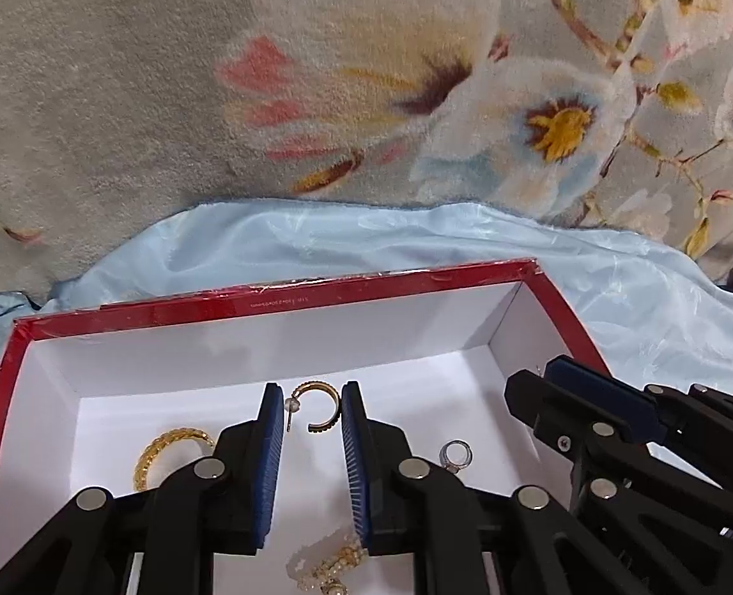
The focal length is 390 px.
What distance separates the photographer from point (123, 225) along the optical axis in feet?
0.873

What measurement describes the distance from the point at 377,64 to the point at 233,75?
88 mm

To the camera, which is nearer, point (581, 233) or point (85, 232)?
point (85, 232)

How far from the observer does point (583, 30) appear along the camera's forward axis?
0.664ft

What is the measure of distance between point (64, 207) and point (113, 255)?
0.194 ft

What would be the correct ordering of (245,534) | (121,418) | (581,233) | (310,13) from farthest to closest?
(581,233)
(121,418)
(310,13)
(245,534)

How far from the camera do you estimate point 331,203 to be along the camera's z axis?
11.94 inches

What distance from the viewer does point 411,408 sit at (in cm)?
25.9

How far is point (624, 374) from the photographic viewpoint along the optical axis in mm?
299

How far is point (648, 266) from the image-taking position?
0.353m

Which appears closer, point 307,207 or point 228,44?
point 228,44

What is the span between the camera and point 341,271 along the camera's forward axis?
284 millimetres

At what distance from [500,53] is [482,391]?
9.31 inches

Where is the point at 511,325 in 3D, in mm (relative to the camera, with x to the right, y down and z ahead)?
(104, 20, 268)

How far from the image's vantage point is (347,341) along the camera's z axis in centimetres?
24.7

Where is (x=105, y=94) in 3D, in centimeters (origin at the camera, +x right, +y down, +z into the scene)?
(-15.5, -12.7, 17.8)

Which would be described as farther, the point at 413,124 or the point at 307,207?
the point at 307,207

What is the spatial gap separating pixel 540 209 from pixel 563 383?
0.266 meters

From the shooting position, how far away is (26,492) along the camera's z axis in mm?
134

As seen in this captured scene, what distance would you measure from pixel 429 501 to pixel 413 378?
0.676 ft

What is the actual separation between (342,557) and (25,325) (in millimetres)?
225

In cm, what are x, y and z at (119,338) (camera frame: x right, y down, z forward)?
(-14.0, 2.4, 19.2)

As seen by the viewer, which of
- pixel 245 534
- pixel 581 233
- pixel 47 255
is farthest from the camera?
pixel 581 233
